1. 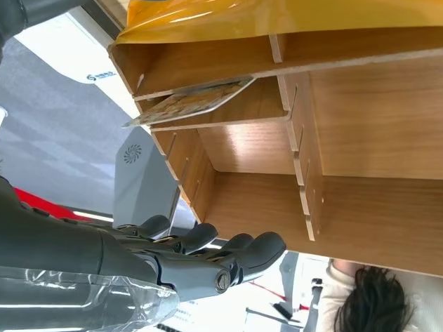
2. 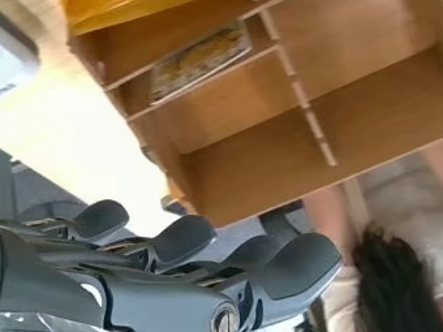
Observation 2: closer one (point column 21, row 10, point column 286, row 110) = Point column 21, row 10.
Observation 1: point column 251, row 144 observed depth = 0.25 metres.
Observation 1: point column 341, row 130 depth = 0.21 metres.
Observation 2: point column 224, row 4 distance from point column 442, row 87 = 0.16 metres.
